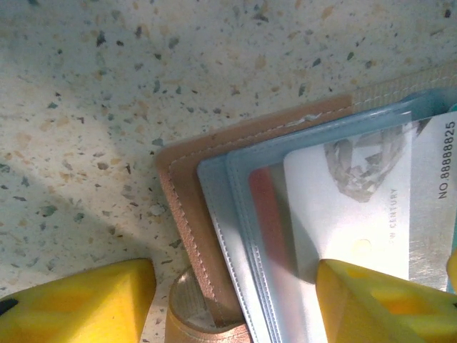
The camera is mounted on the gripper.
Q: In comparison with the white numbered card seen at (349, 207), is the red strip seen at (262, 207) positioned left or right in the photo?
A: left
Q: Gripper should close in on the red strip seen at (262, 207). Down or up in the image?
A: up
Q: Considering only up and down in the image, which one takes the gripper away from the white numbered card seen at (349, 207)?
A: down
